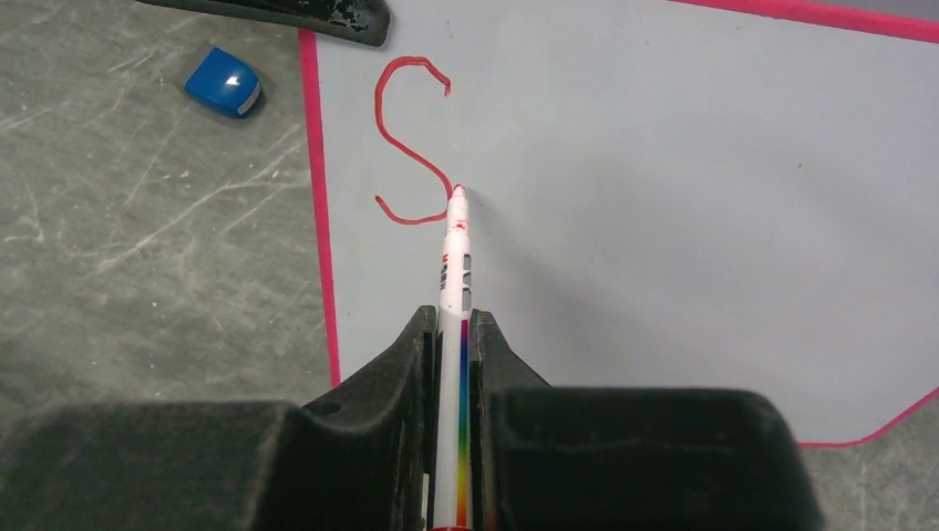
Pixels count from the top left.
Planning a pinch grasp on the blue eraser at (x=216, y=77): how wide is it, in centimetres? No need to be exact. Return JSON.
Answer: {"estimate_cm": 4}
